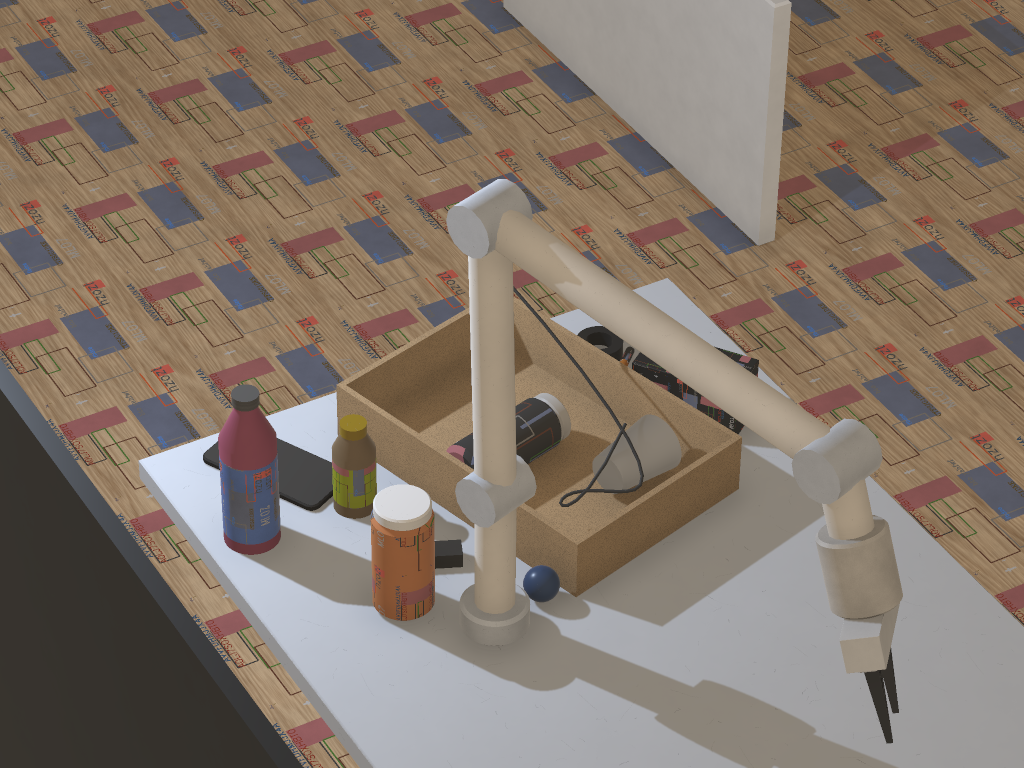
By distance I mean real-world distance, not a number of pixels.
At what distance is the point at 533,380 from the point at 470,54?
6.853 ft

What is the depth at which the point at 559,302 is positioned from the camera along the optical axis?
212.00 inches

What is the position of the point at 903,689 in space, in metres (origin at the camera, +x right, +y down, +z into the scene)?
(0.409, 0.319, 3.544)

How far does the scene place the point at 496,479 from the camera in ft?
11.363

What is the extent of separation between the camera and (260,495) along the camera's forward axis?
11.980ft

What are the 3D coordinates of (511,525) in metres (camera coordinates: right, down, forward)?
(-0.001, 0.146, 3.510)

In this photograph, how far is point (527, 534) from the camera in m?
3.666

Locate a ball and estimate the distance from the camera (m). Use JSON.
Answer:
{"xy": [541, 583], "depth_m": 3.618}

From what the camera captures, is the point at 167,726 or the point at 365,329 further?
the point at 365,329

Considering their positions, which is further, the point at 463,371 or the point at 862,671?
the point at 463,371

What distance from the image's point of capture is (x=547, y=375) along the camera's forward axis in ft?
12.952

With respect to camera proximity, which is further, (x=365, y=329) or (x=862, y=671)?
(x=365, y=329)

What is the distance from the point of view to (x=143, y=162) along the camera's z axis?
5.678 metres

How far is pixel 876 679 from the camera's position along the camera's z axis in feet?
10.350

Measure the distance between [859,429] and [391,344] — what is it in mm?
2240

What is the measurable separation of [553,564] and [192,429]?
5.146ft

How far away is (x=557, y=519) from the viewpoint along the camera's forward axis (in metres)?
3.747

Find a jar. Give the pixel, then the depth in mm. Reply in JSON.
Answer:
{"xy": [403, 552], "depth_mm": 3551}

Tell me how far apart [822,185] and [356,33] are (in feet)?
2.996
